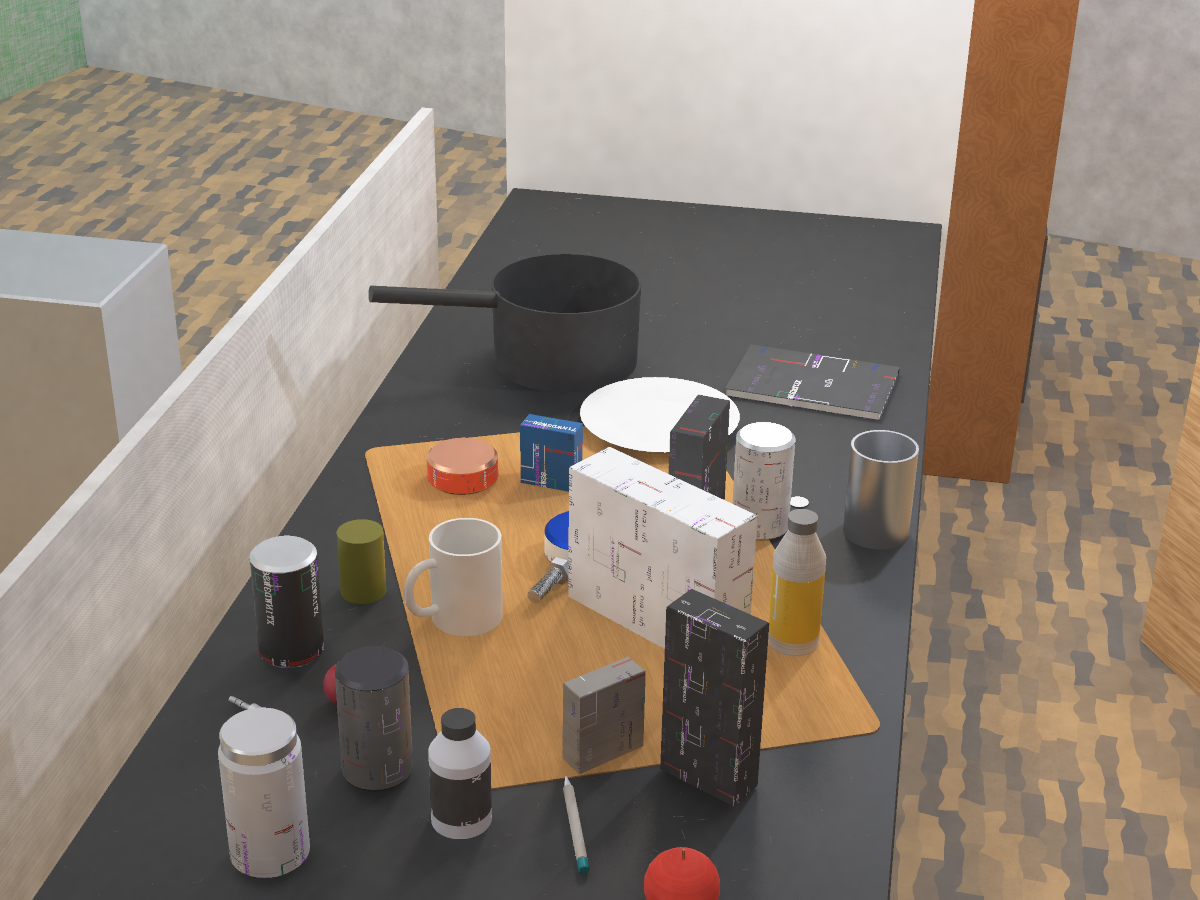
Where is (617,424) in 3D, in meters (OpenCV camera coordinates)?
(0.022, -0.032, 2.244)

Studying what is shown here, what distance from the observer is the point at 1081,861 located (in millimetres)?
2469

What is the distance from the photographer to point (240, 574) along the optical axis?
2.305m

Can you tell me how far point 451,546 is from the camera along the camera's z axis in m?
1.869

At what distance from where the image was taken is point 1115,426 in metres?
3.592

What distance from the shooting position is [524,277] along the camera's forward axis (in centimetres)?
243.8

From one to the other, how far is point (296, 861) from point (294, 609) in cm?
30.4

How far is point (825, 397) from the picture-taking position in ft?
7.557

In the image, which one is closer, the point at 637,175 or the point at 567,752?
the point at 567,752

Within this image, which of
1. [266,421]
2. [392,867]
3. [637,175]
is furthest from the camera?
[637,175]

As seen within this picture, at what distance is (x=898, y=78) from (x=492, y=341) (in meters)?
0.811

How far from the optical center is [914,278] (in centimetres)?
267.4

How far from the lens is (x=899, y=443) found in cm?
201.1

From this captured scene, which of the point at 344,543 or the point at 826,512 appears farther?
the point at 826,512

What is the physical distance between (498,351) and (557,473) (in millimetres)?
325

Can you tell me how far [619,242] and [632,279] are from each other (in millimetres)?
396

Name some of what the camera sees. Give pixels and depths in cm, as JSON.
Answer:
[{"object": "can", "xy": [764, 476], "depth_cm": 196.9}]

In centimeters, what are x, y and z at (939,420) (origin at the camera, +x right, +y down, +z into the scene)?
(64.1, -5.6, 334.4)
